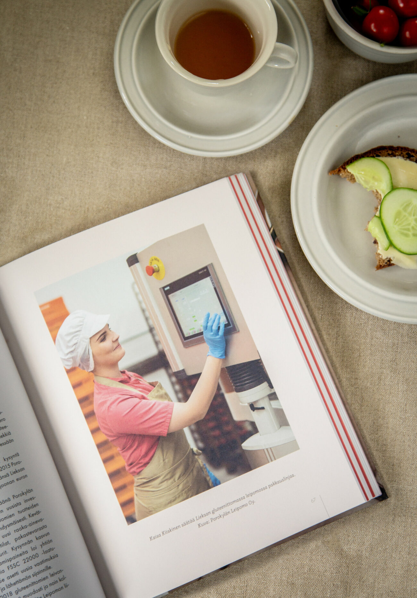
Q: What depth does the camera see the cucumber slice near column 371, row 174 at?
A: 37.2 centimetres.
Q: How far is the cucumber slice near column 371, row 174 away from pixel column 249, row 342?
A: 16.4 centimetres.
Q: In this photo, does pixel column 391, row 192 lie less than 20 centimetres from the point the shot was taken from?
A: No.
